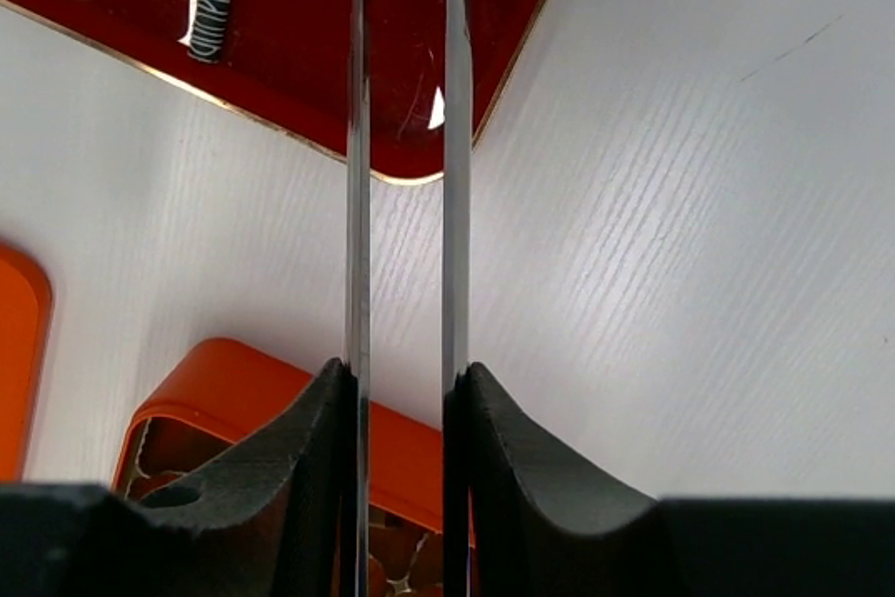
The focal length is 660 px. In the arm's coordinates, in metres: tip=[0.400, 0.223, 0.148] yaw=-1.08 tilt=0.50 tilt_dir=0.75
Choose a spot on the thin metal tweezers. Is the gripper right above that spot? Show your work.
Thin metal tweezers: at (452, 467)
Where the gripper would land: (456, 218)
Offset right in the picture ≈ 0.013 m
Offset up in the picture ≈ -0.007 m
Picture right, in the arm's axes = (cos(yaw), sin(yaw)) = (cos(-1.08), sin(-1.08)) = (0.471, -0.882)
Picture up, in the arm's axes = (-sin(yaw), cos(yaw)) = (0.882, 0.471)
Move = offset right · picture right + offset up · picture up = 0.013 · (0.471, -0.882) + (-0.007) · (0.882, 0.471) = (0.000, -0.015) m
New position = tip + move = (0.400, 0.223) + (0.000, -0.015) = (0.400, 0.208) m
Length of the move = √(0.000² + (-0.015)²) = 0.015 m
Lined up (within 0.02 m)? 0.015 < 0.02, so yes
